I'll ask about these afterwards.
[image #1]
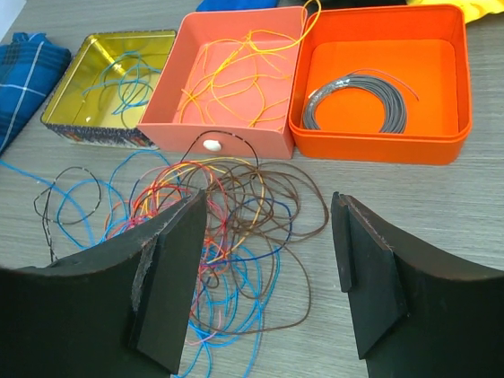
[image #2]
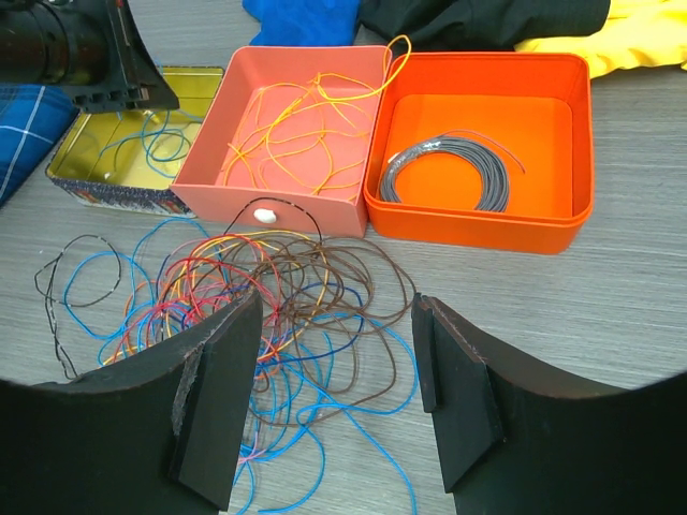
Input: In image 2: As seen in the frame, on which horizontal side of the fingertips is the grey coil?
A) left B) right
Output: B
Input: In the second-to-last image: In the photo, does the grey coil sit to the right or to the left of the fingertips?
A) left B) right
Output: B
